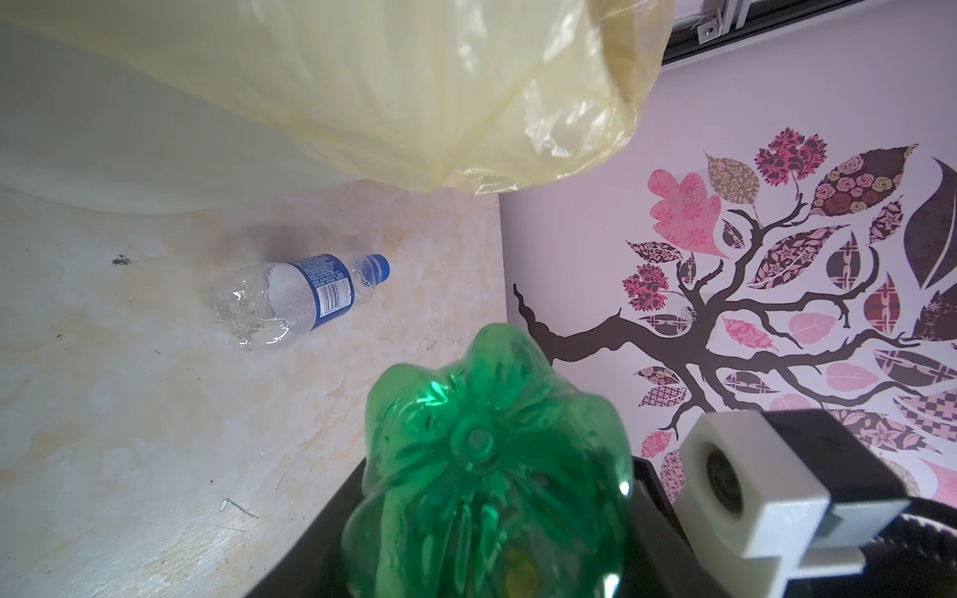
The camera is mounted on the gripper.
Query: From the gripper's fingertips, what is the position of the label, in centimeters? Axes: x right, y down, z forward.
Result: -13.5, -6.4, 18.9
